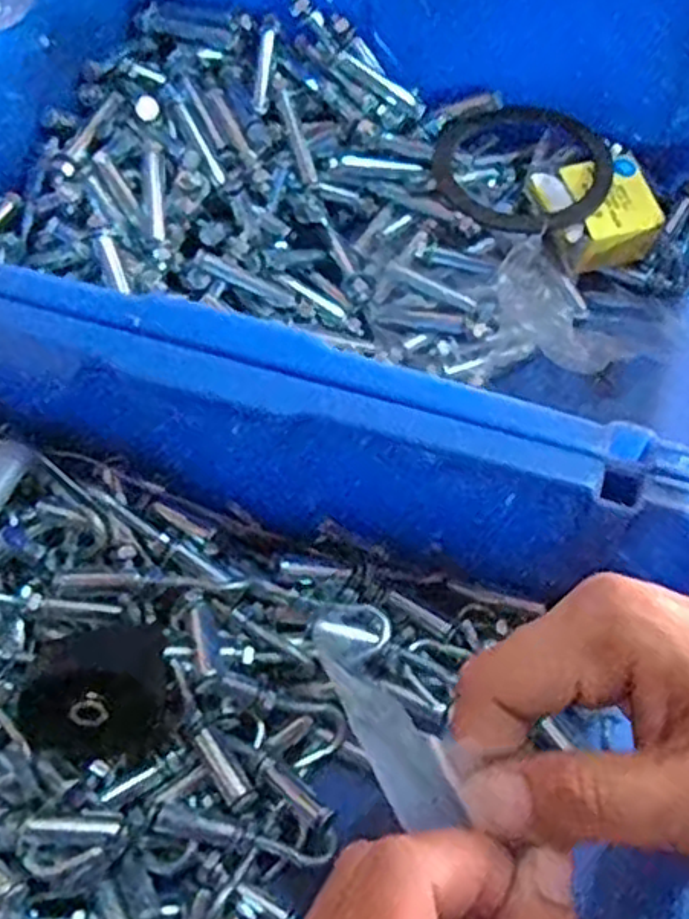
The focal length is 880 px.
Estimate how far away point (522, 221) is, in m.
0.520
